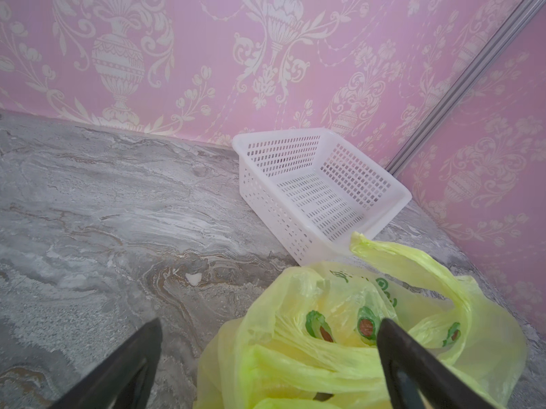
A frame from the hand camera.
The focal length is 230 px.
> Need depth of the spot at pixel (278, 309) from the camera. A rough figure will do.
7 in
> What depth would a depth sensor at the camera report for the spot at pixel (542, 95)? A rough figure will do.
23 in
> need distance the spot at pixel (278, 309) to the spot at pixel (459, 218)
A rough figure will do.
31 in
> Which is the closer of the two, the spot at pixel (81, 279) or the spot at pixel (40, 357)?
the spot at pixel (40, 357)
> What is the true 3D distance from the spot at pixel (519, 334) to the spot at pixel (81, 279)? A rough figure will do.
19 in
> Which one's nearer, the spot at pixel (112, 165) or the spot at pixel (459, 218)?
the spot at pixel (112, 165)
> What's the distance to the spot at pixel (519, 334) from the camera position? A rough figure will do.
10 in
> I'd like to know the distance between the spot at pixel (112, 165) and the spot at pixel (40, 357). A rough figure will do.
11 in
